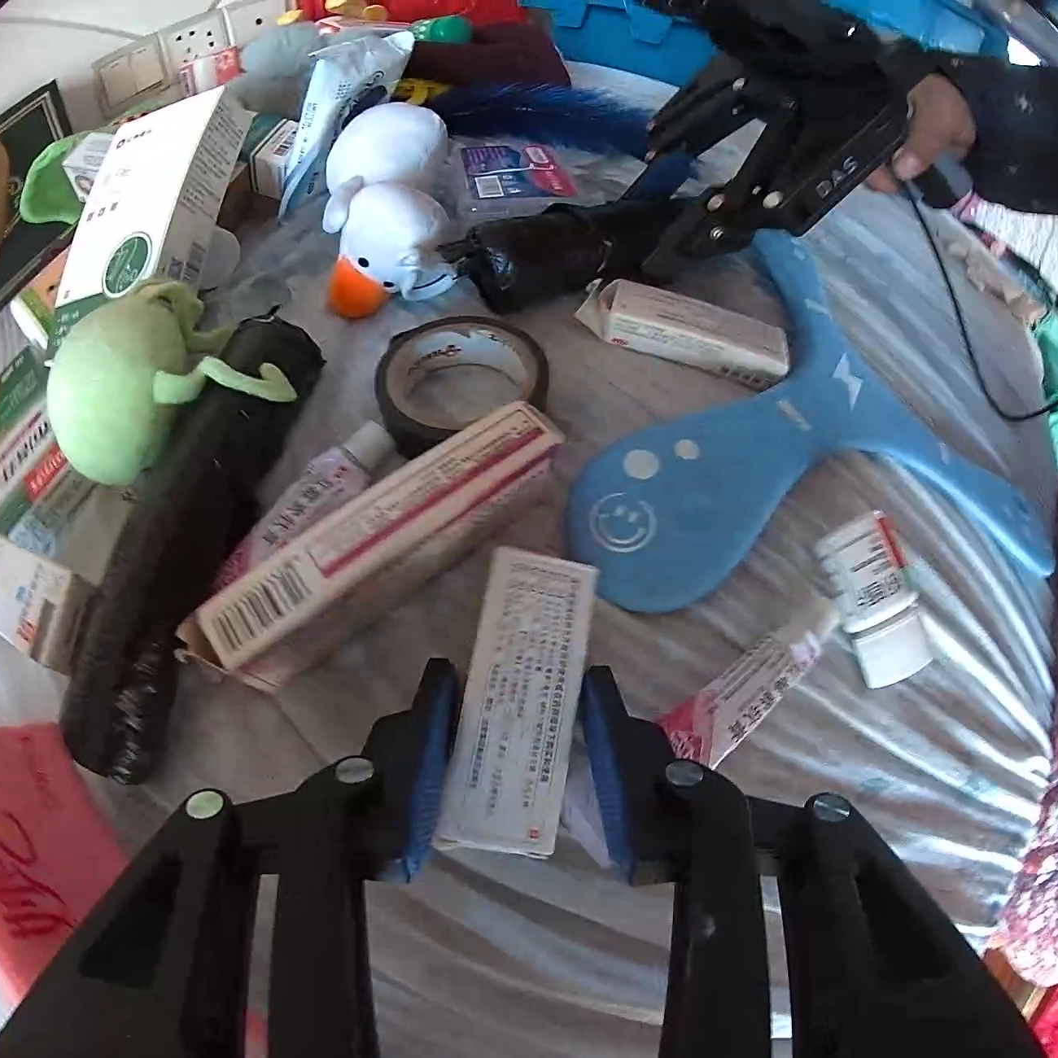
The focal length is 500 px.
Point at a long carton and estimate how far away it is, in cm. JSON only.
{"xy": [386, 536], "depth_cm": 11.2}
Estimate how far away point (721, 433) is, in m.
0.15
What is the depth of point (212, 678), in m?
0.12
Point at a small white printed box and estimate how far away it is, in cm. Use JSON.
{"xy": [526, 699], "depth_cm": 10.9}
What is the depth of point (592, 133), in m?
0.26
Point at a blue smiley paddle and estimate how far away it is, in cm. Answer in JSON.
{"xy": [679, 505], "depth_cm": 14.2}
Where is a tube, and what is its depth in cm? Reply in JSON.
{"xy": [751, 684], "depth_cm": 12.1}
